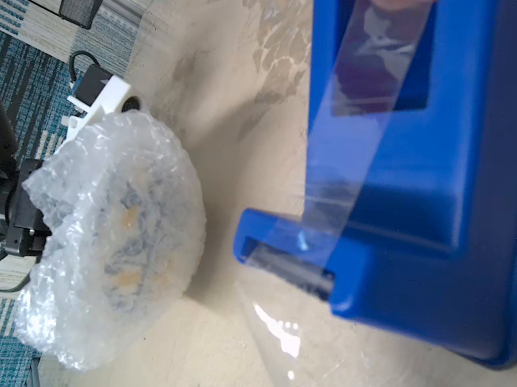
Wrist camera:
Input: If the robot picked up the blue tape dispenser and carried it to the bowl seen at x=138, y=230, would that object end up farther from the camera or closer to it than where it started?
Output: farther
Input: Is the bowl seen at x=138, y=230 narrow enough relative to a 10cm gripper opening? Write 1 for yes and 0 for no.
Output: 1
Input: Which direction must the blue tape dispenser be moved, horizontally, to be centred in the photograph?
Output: left
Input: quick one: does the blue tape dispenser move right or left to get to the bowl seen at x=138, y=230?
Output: left
